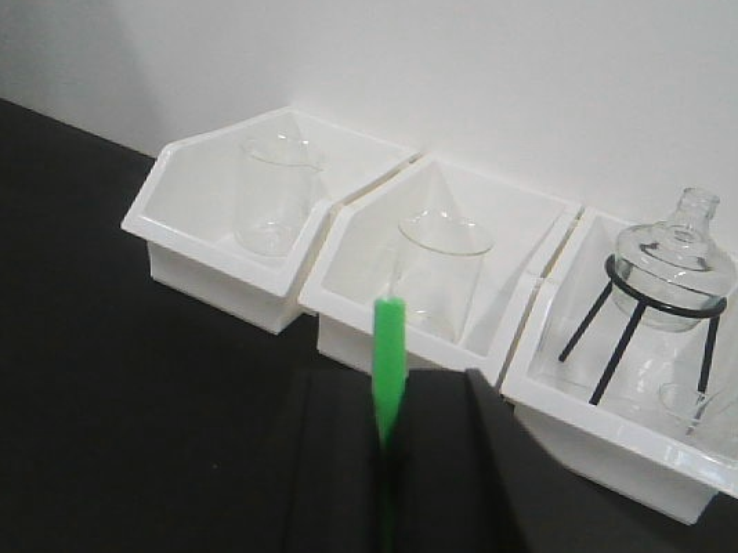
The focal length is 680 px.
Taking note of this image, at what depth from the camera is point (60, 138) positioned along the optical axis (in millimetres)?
803

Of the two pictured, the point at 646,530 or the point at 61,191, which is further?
the point at 61,191

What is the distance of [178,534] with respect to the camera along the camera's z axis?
38.0 centimetres

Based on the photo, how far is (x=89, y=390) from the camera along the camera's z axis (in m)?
0.461

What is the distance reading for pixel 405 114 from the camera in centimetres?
65.2

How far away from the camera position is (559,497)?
8.3cm

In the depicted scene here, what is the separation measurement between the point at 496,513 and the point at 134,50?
781 mm

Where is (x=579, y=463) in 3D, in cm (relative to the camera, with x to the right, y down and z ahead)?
(14.1, 12.5, 46.4)

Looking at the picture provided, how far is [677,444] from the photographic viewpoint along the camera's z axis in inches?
16.37

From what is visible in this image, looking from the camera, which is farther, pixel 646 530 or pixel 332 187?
pixel 332 187

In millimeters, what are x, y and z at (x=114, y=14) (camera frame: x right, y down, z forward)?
(-282, -291, 755)

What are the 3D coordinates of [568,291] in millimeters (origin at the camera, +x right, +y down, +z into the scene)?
(159, 12, 544)

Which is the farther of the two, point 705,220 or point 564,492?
point 705,220

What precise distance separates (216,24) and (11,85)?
0.330m

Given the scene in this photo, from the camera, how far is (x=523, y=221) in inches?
24.68

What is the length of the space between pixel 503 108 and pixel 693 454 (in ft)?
1.091

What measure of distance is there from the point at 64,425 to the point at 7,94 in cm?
61.0

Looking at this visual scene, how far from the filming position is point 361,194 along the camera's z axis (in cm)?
55.1

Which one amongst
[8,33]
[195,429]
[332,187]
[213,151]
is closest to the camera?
[195,429]

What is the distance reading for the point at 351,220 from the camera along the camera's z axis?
0.504m

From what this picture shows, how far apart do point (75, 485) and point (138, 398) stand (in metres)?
0.077

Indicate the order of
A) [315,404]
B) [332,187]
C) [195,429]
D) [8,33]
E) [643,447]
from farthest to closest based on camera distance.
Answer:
[8,33], [332,187], [195,429], [643,447], [315,404]

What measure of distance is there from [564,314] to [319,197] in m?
0.250
